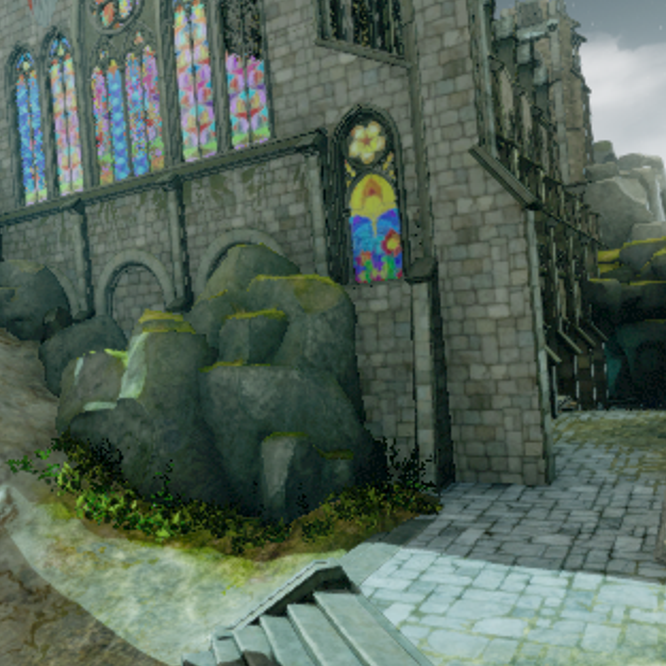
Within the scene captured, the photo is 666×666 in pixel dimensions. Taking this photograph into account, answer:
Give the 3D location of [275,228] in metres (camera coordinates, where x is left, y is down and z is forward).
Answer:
(1.96, -3.40, 22.09)

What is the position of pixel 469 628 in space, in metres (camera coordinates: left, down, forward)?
(-1.99, 4.43, 10.42)

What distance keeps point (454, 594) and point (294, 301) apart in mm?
9335

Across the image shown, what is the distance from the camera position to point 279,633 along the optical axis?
1118 centimetres

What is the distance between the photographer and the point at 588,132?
65194 mm

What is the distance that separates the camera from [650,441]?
23898mm

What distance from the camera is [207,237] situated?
23352mm

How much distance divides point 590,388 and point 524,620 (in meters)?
32.6

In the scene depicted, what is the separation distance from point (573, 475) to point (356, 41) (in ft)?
53.6

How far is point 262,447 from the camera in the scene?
1705 cm

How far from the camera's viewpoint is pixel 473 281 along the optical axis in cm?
1943

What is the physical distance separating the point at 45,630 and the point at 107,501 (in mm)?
4251

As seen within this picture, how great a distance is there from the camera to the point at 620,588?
1165 cm

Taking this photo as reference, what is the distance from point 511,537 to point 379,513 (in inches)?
121

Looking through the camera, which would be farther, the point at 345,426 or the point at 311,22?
the point at 311,22

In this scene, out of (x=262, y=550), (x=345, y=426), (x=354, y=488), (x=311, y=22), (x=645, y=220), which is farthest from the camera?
(x=645, y=220)

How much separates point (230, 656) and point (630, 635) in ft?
19.8

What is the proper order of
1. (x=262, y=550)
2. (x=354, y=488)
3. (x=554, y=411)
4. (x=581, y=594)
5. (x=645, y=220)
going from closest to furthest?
(x=581, y=594)
(x=262, y=550)
(x=354, y=488)
(x=554, y=411)
(x=645, y=220)

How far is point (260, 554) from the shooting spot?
615 inches

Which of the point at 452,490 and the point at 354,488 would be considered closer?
the point at 354,488

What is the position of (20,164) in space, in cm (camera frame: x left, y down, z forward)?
(1349, -723, 2808)

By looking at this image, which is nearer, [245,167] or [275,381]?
[275,381]

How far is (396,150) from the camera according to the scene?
2029cm
